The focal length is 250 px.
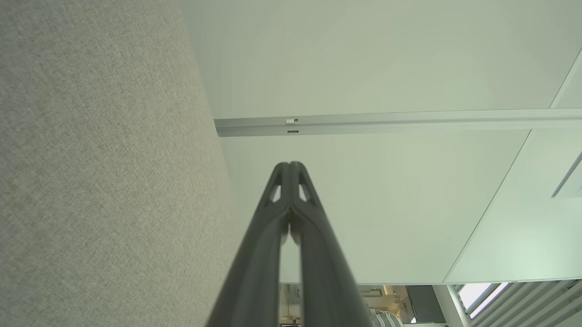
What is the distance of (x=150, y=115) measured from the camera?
0.228 meters

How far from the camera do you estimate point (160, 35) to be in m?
0.248

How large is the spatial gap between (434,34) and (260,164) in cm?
61.5

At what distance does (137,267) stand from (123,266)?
1.8 centimetres

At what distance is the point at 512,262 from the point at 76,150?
1.585m

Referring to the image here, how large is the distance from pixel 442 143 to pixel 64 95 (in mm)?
886

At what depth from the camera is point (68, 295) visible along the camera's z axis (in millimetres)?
148

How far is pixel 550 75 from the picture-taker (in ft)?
2.058

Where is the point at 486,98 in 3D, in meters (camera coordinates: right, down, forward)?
(0.530, -0.178, 0.677)

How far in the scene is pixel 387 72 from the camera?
652 millimetres

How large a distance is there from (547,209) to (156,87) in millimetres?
1329

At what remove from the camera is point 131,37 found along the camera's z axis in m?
0.202

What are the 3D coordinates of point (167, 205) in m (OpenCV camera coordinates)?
(-0.129, 0.044, 0.255)

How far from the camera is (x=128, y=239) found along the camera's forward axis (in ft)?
0.651

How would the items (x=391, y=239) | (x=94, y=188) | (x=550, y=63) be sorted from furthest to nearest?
(x=391, y=239) → (x=550, y=63) → (x=94, y=188)

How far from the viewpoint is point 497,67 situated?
625 millimetres

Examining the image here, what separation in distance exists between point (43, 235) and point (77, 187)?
3.3 cm

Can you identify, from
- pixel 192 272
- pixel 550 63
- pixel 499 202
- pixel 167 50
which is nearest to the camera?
pixel 167 50

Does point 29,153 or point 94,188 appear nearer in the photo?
point 29,153

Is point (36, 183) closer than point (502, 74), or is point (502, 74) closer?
point (36, 183)

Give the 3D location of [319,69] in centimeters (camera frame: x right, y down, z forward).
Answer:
(7.5, -25.0, 65.4)

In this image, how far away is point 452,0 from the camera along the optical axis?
1.773 feet

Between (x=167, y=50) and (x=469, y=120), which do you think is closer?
(x=167, y=50)
